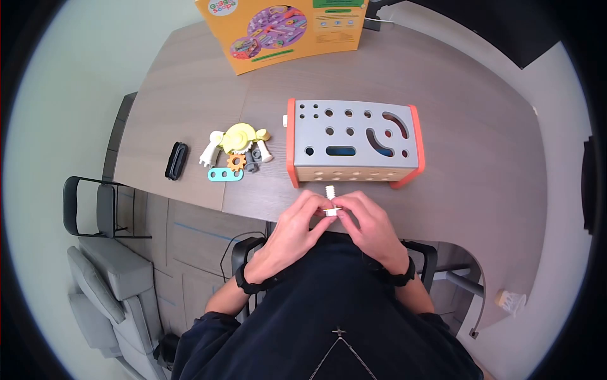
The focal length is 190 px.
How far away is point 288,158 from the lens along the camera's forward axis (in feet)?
1.043

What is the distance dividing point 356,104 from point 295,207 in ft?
0.694

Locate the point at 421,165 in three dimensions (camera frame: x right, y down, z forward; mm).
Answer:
(220, -36, 303)

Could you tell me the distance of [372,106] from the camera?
0.319 m

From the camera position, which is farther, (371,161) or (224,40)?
(224,40)

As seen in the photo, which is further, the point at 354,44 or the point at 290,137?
the point at 354,44

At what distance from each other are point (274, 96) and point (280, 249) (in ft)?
1.340

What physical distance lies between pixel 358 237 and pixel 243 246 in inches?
12.52

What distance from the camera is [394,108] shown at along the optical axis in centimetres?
31.8

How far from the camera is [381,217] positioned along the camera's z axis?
0.299 m

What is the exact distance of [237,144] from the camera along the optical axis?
0.458 m

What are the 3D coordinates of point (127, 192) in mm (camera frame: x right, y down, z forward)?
(-1483, 62, 1175)

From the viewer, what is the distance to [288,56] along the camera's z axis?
0.486m

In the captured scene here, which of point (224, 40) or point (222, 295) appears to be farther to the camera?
point (224, 40)

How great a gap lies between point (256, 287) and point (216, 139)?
1.198ft

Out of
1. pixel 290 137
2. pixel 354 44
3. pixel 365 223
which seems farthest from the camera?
pixel 354 44

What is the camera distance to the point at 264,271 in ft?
1.008

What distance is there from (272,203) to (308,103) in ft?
0.839

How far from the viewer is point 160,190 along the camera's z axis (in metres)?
0.505

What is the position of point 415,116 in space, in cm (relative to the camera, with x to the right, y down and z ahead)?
(21.9, -13.2, 30.6)

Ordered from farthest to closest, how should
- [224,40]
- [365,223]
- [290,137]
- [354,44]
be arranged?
[354,44] > [224,40] > [290,137] > [365,223]

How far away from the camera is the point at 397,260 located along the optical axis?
11.79 inches

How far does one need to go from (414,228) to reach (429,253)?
95 mm
